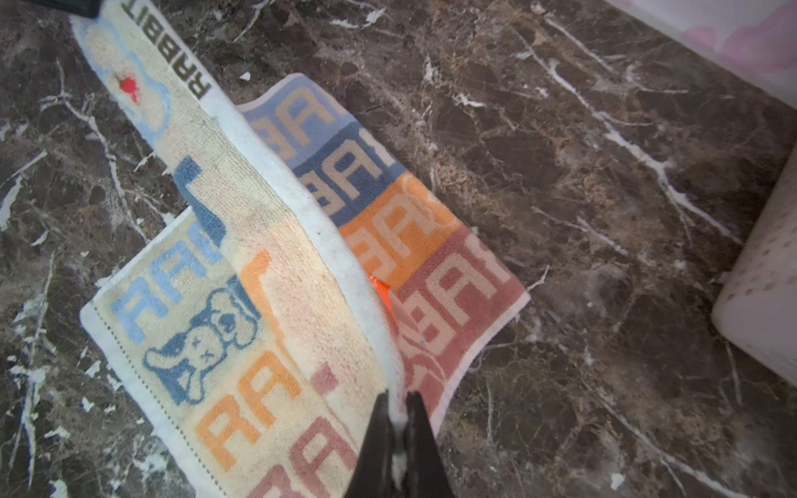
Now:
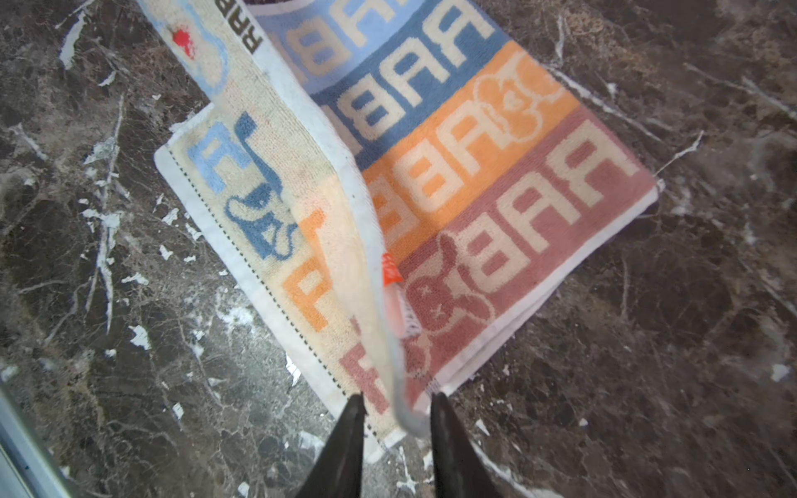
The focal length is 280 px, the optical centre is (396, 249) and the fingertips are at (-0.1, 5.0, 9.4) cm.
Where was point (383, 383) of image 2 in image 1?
out of view
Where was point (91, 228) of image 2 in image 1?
[18, 385]
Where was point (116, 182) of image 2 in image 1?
[43, 338]
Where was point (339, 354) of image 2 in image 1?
[245, 493]
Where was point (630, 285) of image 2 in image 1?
[494, 409]
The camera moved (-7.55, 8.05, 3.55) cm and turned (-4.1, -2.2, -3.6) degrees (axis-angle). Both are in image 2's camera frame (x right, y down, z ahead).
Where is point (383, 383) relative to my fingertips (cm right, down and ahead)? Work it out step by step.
Same point in image 1: out of view, so can't triangulate
Depth ≈ 17.2 cm
Right of the camera ≈ -0.8 cm
Down from the camera ≈ 7.7 cm
From the fingertips = (right, down, depth) - fingertips = (-0.8, 7.7, 17.2) - (-0.1, 5.0, 9.4) = (-0.7, 2.7, 7.8) cm
Would closing now pinch that exact spot? no
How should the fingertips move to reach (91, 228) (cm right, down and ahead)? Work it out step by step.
Same point in image 1: (18, 385)
Lens distortion: small, but non-square pixels can throw off triangulation
Depth ≈ 20.6 cm
Right of the camera ≈ -22.5 cm
Down from the camera ≈ -1.4 cm
From the fingertips = (right, down, depth) - fingertips = (-22.5, -1.4, 20.6) - (-0.1, 5.0, 9.4) = (-22.4, -6.4, 11.2) cm
Would closing now pinch that exact spot? no
